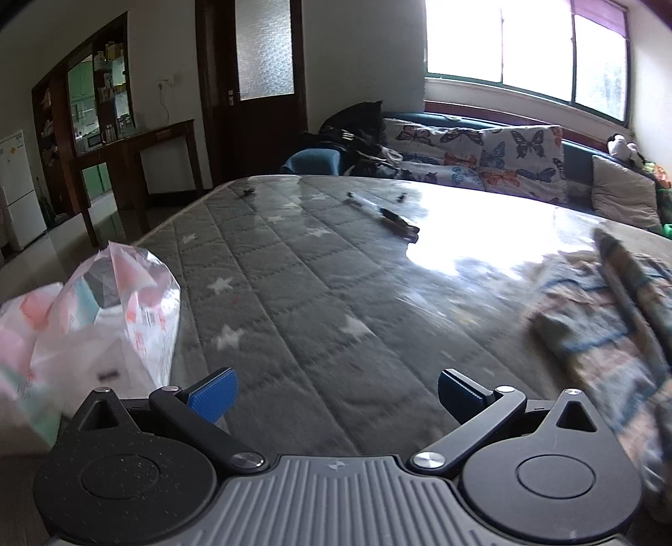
Which is farther out, the spot at 276,414 or the spot at 276,99?
Options: the spot at 276,99 | the spot at 276,414
Answer:
the spot at 276,99
I want the one farther from the camera, the spot at 215,142 or the spot at 385,327.
Options: the spot at 215,142 | the spot at 385,327
Answer:
the spot at 215,142
Camera-to-spot at 108,219 range?
Options: 2.21 meters | 4.36 meters
Answer:
2.21 meters
Along the viewing direction, how far away is the spot at 397,267?
Options: 0.25 meters | 0.15 meters
Answer:
0.25 meters
Please tell me the depth of the spot at 275,70 as seen from the camera.
Options: 1.96 meters | 5.65 meters | 1.16 meters | 3.33 meters
Answer:
1.96 meters
